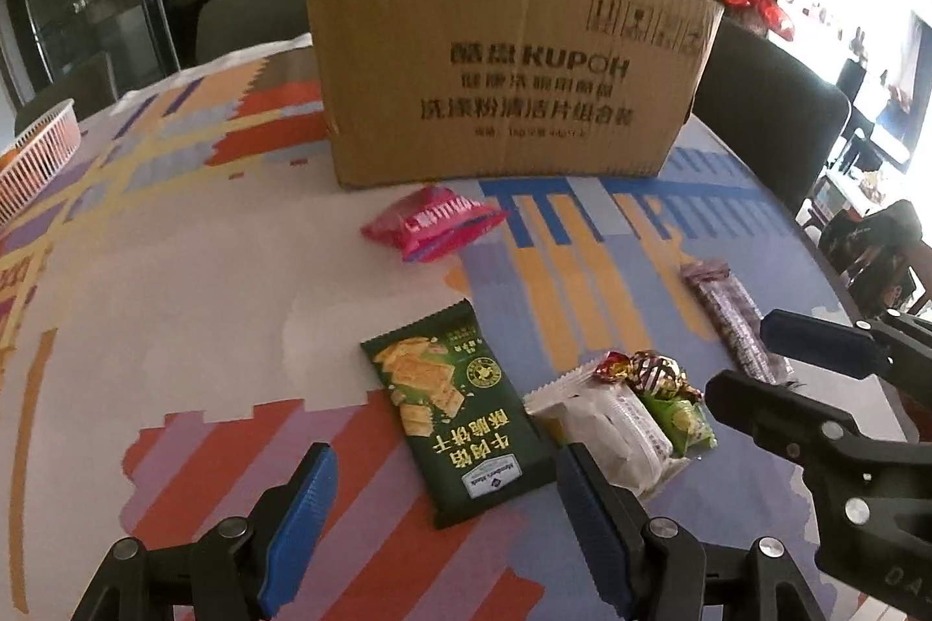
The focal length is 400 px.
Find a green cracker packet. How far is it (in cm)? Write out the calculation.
Pixel: (475, 445)
Opposite edges: (405, 434), (514, 389)
Size in pixels = √((514 - 405)² + (434 - 389)²) = 118 px
Real size ≈ 4.5 cm
Distance from the camera = focal length · real size / size in pixels = 400 · 4.5 / 118 = 15.3 cm
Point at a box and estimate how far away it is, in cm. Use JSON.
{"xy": [464, 58], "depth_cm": 16.3}
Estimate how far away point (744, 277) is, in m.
0.21
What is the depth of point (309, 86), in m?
0.34
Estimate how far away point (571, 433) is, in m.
0.14
